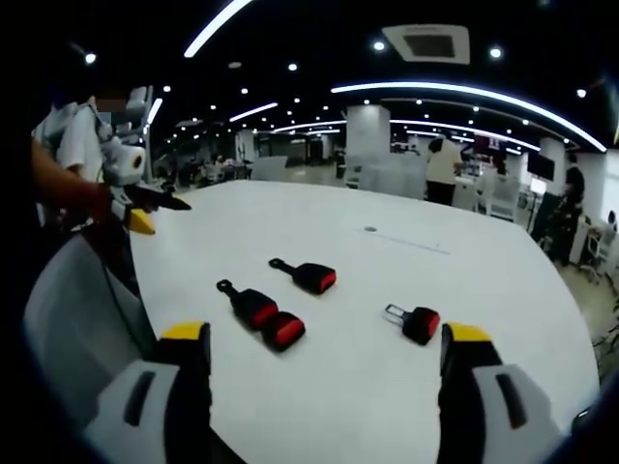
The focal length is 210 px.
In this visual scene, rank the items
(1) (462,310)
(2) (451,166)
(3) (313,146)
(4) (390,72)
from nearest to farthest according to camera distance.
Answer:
(1) (462,310)
(2) (451,166)
(4) (390,72)
(3) (313,146)

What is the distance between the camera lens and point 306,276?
0.36m

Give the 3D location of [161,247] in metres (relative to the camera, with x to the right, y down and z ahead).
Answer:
(-0.497, 0.037, 0.507)

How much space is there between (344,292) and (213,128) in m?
6.79

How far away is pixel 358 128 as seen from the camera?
513.1cm

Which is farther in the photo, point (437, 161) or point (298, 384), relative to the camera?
point (437, 161)

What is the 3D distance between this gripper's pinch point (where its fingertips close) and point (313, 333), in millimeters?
160

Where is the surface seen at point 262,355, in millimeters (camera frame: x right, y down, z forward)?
(-72, 155, 227)

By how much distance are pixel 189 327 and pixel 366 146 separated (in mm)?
5956

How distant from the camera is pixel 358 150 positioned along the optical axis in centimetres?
541.0

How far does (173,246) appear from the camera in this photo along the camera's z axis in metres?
0.52

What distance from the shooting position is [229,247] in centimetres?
51.4

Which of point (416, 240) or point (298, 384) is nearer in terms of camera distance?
point (298, 384)

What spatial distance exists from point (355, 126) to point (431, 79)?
2.76 metres

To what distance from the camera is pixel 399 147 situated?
219.97 inches

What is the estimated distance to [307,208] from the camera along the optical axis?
33.72 inches

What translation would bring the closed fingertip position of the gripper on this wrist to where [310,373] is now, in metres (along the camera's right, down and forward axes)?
(-0.012, 0.102, 0.078)

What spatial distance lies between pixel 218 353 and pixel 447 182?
289.4 centimetres

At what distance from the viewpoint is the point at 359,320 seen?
0.938 ft

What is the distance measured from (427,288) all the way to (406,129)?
6.70m

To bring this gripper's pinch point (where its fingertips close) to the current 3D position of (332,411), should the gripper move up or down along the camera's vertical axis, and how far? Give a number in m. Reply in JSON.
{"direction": "down", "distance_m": 0.123}

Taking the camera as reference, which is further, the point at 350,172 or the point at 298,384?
the point at 350,172

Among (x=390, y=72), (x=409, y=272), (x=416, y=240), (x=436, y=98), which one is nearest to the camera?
(x=409, y=272)

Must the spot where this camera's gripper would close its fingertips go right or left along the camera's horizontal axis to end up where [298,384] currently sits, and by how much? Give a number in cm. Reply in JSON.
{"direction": "left", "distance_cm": 2.6}

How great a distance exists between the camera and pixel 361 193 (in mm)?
1143

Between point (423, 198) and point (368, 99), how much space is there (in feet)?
16.93

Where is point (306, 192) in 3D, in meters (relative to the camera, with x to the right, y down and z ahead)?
(-0.068, -0.256, 1.180)
